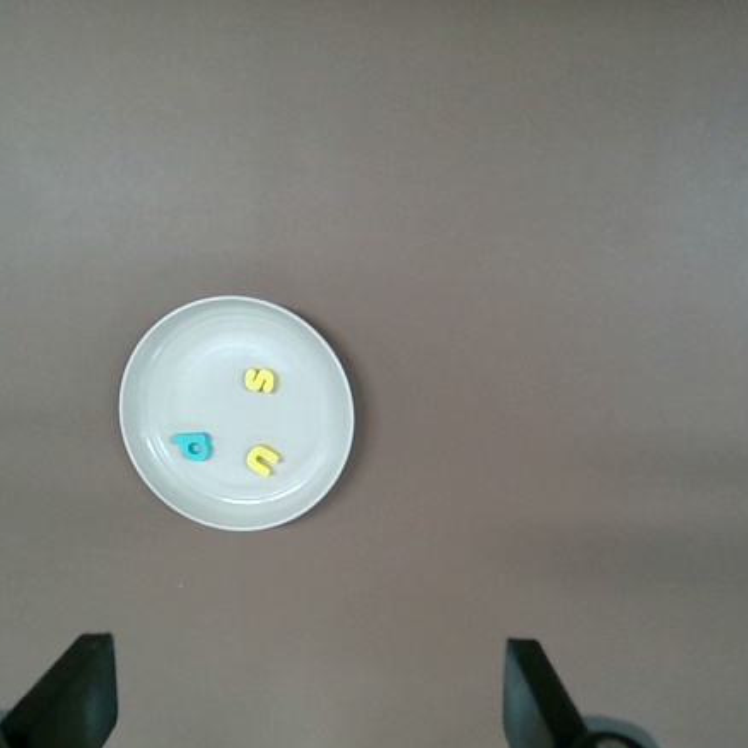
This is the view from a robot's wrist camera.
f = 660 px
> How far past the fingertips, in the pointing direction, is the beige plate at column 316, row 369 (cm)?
39.1
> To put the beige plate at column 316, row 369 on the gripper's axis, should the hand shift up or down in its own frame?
up
